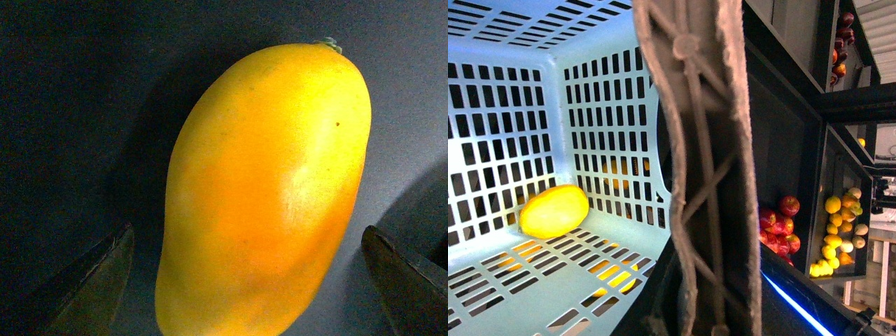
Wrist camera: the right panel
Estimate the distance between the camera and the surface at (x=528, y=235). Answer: Approximately 0.31 m
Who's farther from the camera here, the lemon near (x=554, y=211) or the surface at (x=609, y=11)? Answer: The lemon near (x=554, y=211)
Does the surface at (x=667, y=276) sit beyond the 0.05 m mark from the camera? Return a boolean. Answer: True
